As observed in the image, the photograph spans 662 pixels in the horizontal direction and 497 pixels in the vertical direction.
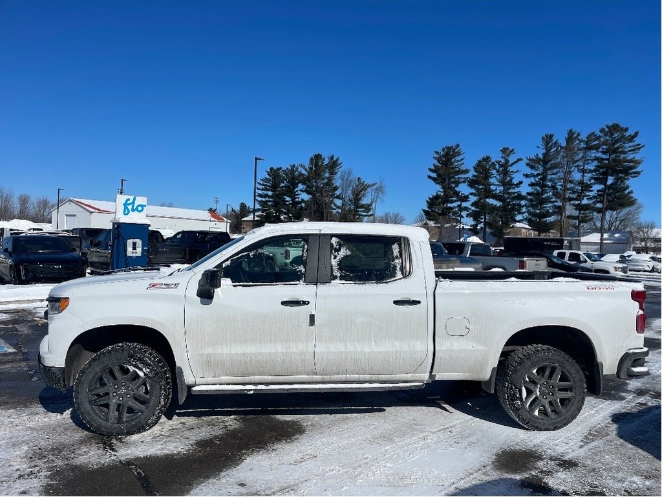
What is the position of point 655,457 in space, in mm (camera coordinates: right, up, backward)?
(2685, -1728, -4129)

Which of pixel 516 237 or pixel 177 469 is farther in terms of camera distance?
pixel 516 237

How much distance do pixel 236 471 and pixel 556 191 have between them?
55.5 meters

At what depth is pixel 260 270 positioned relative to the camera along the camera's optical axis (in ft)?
14.7

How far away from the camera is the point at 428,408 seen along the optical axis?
207 inches

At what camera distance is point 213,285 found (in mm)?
4168

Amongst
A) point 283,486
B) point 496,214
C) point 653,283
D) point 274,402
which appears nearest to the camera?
point 283,486

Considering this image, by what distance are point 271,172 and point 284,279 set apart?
55850 millimetres

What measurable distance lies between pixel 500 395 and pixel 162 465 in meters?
3.01

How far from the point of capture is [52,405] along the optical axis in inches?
200

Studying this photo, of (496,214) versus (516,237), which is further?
(496,214)

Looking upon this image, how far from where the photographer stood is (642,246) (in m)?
74.9

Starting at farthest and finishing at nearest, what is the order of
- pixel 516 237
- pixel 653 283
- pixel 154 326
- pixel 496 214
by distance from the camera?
pixel 496 214 > pixel 516 237 > pixel 653 283 > pixel 154 326

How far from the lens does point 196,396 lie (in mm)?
5449

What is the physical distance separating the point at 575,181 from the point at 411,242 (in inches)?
2198

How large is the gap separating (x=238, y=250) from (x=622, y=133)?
57403 mm

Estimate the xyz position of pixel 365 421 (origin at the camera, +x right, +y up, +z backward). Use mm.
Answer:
(333, -1663, -4805)

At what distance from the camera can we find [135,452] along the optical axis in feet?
13.2

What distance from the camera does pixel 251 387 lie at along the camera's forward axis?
4363 millimetres

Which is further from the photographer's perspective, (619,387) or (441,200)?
(441,200)

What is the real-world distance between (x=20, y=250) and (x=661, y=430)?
15836 millimetres

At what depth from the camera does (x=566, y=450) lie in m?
4.25

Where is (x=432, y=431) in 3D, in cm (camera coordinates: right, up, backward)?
(93, -168, -457)
